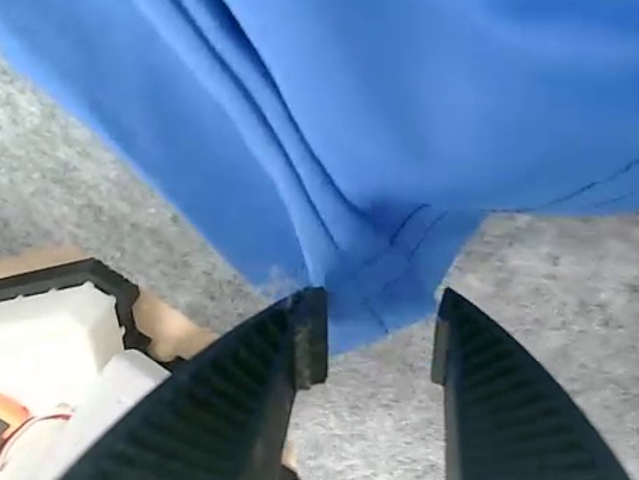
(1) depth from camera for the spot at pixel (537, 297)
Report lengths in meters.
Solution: 0.154 meters
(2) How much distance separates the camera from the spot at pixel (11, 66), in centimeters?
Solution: 15.6 centimeters
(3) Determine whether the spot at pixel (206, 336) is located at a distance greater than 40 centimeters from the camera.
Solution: No
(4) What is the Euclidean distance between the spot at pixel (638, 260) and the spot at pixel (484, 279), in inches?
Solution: 1.4 inches
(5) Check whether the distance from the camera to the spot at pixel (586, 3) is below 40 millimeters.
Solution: No
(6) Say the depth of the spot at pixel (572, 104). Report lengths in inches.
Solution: 4.3 inches
